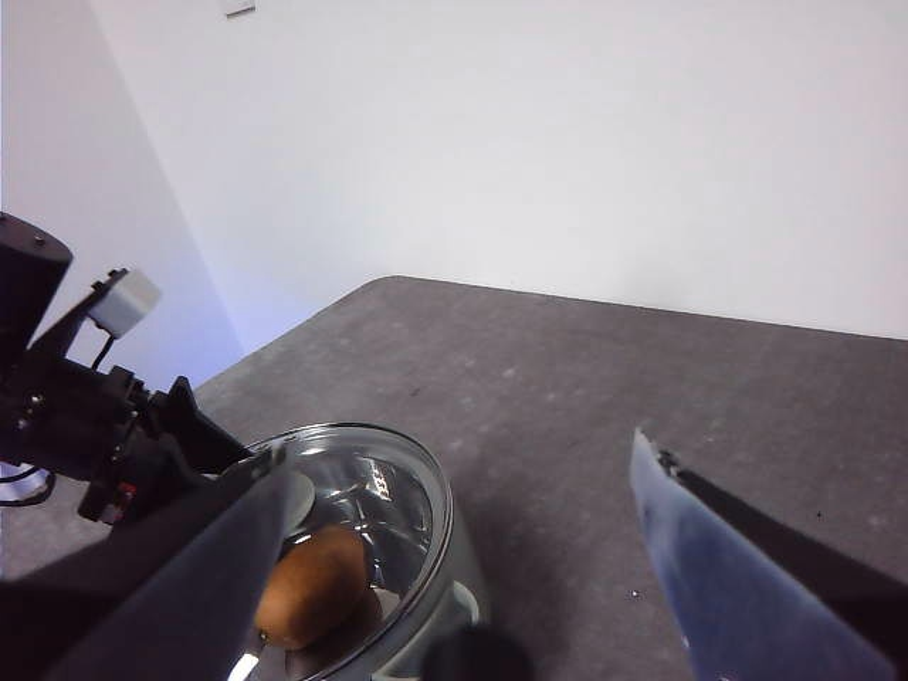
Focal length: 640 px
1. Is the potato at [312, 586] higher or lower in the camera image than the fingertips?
lower
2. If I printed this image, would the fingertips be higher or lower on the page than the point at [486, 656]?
higher
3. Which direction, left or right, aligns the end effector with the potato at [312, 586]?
left
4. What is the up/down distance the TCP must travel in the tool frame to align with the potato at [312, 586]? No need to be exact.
239 mm down
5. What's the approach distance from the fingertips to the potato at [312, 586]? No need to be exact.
227 mm
